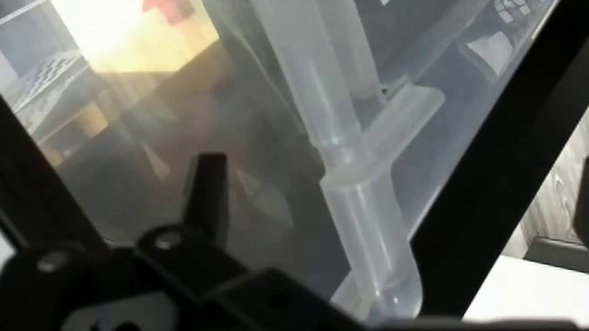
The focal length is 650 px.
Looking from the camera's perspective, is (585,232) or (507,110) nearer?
(585,232)

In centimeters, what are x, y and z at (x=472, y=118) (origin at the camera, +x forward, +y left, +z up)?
(25.6, -7.0, 1.9)

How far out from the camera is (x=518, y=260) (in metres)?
1.977

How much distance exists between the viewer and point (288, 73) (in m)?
0.171

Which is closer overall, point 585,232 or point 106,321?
point 106,321

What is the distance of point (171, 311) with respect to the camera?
11.2 centimetres

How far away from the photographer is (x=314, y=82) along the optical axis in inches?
6.70

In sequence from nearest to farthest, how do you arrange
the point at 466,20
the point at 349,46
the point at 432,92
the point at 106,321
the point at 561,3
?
the point at 106,321
the point at 349,46
the point at 432,92
the point at 466,20
the point at 561,3

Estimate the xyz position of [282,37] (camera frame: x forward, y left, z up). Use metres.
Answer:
(0.165, 0.003, 0.033)

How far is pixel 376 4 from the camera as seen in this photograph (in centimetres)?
21.6

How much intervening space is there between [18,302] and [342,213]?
0.331 ft

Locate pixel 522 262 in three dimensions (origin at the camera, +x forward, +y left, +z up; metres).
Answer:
(1.963, -0.671, -0.282)

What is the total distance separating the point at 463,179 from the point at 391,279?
134 mm

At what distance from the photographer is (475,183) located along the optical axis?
1.049 ft

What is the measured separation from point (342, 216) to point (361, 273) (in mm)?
25

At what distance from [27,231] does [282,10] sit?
84 mm

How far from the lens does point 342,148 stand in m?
0.178

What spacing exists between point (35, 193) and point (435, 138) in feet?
0.449

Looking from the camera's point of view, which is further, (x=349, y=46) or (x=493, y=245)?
(x=493, y=245)

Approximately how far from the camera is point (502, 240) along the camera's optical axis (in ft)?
1.082

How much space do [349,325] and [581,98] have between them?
343 mm

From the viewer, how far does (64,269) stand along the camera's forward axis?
105 mm

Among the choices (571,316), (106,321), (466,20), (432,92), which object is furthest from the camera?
(571,316)
